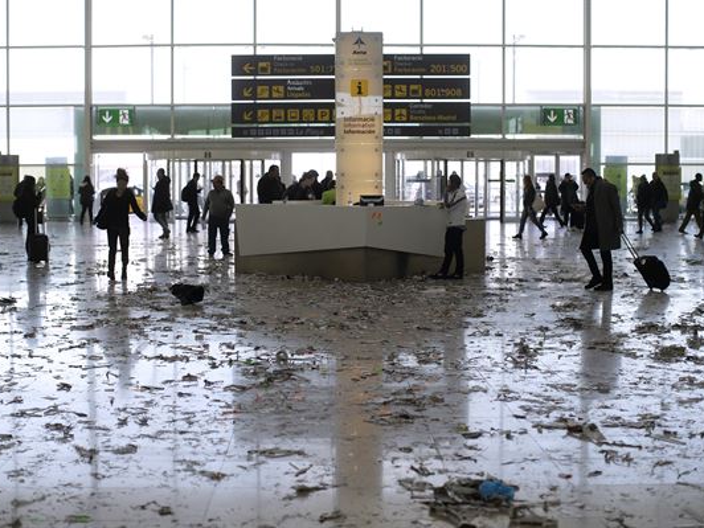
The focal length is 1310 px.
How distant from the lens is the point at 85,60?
4436cm

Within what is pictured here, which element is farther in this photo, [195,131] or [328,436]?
[195,131]

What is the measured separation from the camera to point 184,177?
45012 mm

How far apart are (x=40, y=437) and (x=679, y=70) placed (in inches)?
1589

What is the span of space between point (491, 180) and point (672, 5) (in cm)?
853

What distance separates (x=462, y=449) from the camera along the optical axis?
717 cm

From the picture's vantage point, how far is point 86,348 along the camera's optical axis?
36.8 feet

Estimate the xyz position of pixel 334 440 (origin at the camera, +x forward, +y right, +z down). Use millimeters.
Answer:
(7453, -102, 1004)

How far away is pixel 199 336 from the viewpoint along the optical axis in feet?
39.5

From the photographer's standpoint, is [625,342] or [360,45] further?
[360,45]

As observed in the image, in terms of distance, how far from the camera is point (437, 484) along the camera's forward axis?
639cm

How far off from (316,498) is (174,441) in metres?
1.51

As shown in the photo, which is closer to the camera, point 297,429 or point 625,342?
point 297,429

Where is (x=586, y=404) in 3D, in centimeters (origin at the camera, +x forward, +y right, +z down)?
(855, 154, 92)

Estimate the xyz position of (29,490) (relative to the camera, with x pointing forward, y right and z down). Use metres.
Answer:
(6.32, -1.56, 1.10)

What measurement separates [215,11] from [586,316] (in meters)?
31.9

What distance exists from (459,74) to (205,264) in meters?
17.8

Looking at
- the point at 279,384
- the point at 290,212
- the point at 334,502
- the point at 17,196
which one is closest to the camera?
the point at 334,502

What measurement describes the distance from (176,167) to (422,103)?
10.4 meters

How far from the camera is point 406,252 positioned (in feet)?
62.8

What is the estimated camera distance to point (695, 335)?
12.1 m

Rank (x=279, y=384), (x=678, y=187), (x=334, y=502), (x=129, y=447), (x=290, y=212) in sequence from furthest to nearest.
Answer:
(x=678, y=187) > (x=290, y=212) > (x=279, y=384) > (x=129, y=447) > (x=334, y=502)

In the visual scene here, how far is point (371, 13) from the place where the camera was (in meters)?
43.6
